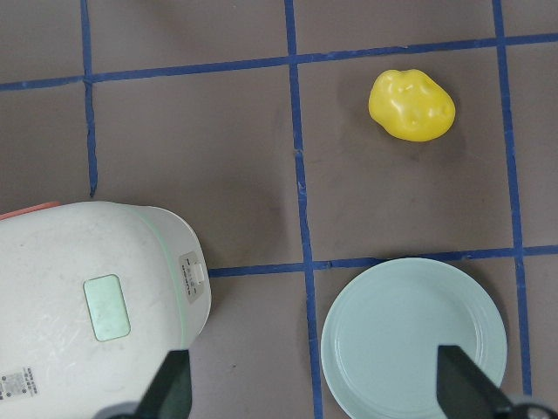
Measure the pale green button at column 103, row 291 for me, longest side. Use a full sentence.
Taking its longest dimension, the pale green button at column 103, row 291 measures about 4.4 cm.
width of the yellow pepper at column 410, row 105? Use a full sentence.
The yellow pepper at column 410, row 105 has a width of 9.1 cm.
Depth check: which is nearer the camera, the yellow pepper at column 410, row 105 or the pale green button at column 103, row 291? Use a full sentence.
For the yellow pepper at column 410, row 105 versus the pale green button at column 103, row 291, closer to the camera is the pale green button.
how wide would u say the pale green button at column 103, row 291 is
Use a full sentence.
The physical width of the pale green button at column 103, row 291 comes out to 2.5 cm.
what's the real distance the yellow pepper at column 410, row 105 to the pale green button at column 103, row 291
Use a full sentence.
The distance of the yellow pepper at column 410, row 105 from the pale green button at column 103, row 291 is about 33.5 cm.
